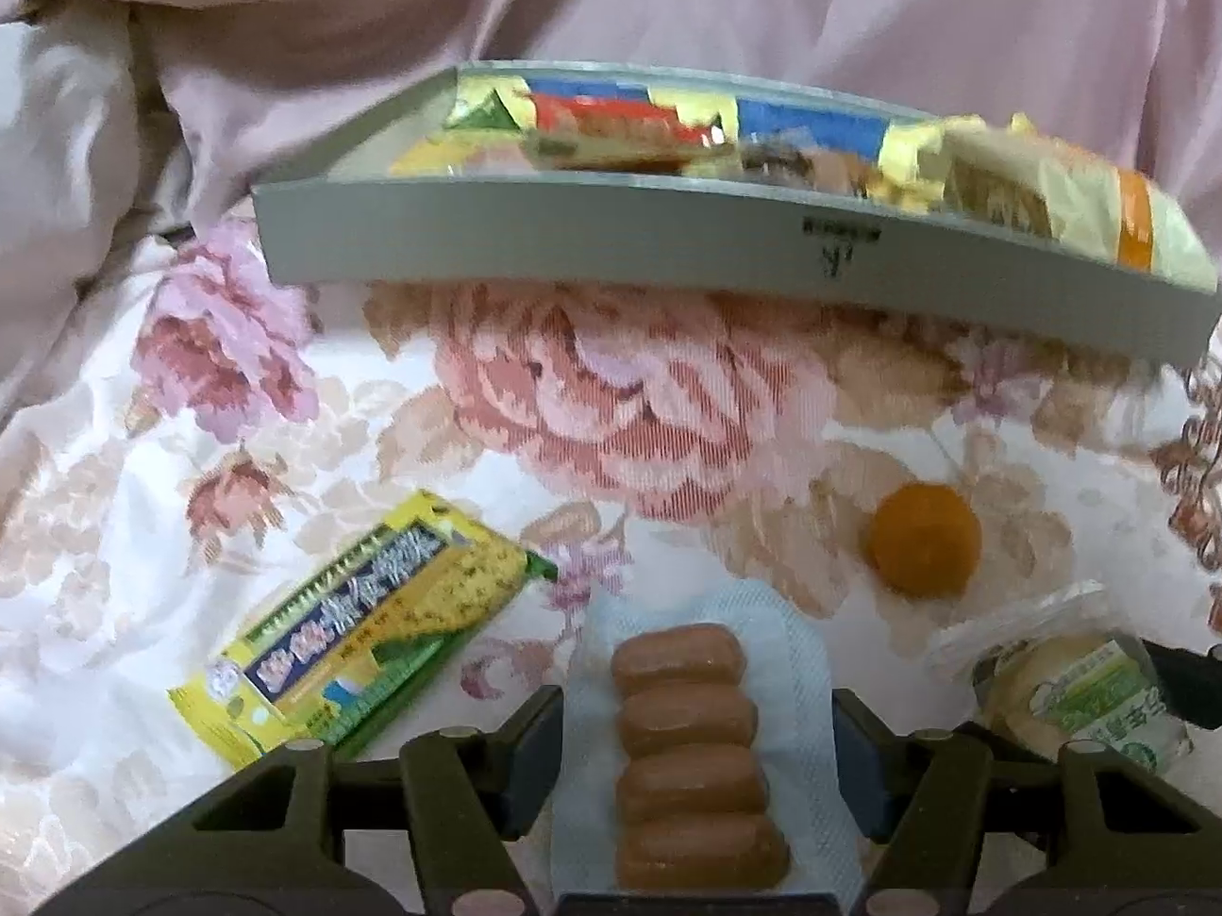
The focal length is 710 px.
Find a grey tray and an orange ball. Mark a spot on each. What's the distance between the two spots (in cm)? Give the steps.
Grey tray: at (691, 248), depth ≈ 19.2 cm
Orange ball: at (922, 537), depth ≈ 21.2 cm
Difference in the image plane ≈ 11.0 cm
Depth difference = 21.2 - 19.2 = 2.0 cm
Distance = √(difference in the image plane² + depth difference²) = √(11.0² + 2.0²) = 11.2 cm
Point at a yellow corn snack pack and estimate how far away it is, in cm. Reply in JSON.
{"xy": [358, 630], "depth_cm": 17.3}
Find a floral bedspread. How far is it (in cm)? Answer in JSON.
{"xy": [593, 412], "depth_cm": 24.7}
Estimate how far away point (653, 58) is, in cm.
43.0
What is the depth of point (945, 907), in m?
0.058
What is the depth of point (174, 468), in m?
0.205
